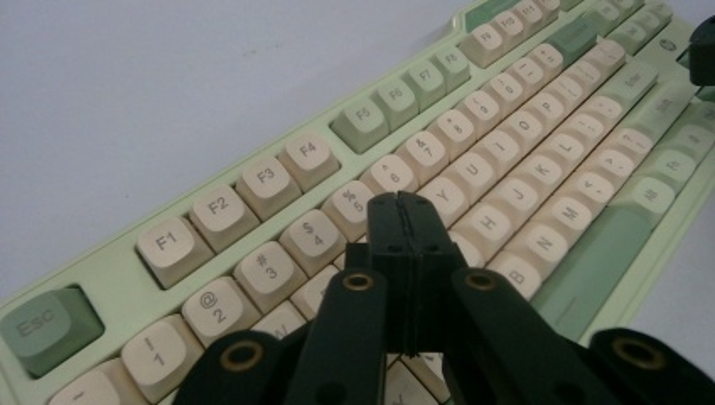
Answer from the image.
Where along the depth axis is the point at x=221, y=120, counting from the camera? Report lengths in cm.

Somewhere near 19.3 cm.

Where along the depth axis is the point at x=633, y=242, counting from the camera? Report lengths in cm.

Somewhere near 13.9 cm.

Where along the depth axis is the point at x=368, y=284, counting from the camera? Report lengths in cm.

Somewhere near 7.0 cm.

